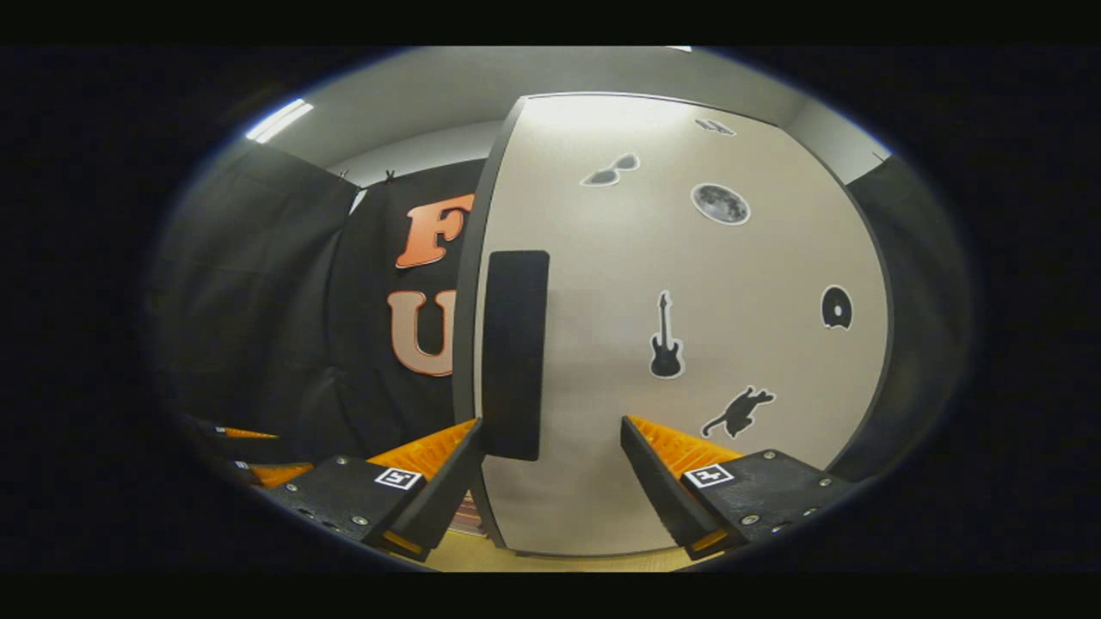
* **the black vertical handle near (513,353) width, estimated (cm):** 3.6
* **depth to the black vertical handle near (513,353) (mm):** 146
